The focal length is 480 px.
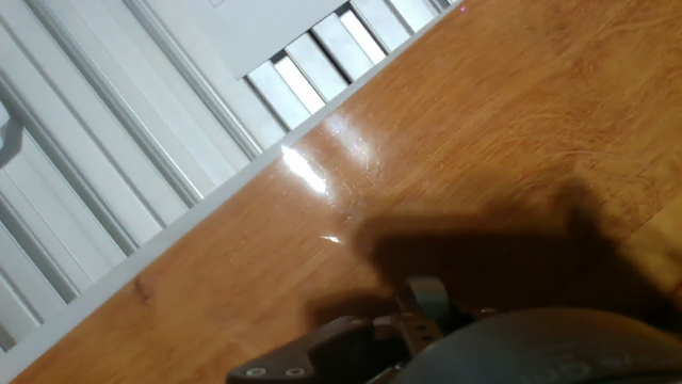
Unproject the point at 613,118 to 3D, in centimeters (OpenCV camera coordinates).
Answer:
(15.3, -4.3, 27.9)

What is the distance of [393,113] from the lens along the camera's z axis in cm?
28.0

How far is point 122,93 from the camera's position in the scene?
28.0 cm

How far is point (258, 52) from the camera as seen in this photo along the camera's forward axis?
28.0 cm

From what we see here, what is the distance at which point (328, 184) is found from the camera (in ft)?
0.915

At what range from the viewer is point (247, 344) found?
0.278 m

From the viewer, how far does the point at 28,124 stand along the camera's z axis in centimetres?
28.0

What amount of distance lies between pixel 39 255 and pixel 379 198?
0.199m

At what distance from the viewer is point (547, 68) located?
0.280 metres

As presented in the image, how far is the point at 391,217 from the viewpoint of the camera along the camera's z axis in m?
0.279

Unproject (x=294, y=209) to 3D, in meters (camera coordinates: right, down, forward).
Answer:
(-0.031, 0.009, 0.279)

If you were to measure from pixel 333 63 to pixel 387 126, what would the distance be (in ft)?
0.159

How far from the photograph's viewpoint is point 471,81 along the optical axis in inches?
11.01

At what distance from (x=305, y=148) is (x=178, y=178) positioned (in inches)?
2.97

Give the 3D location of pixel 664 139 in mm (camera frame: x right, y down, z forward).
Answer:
(183, -32, 279)

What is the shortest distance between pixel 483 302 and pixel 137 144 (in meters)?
0.219

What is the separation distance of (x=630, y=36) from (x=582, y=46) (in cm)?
2.9

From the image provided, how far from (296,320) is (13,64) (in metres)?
0.222
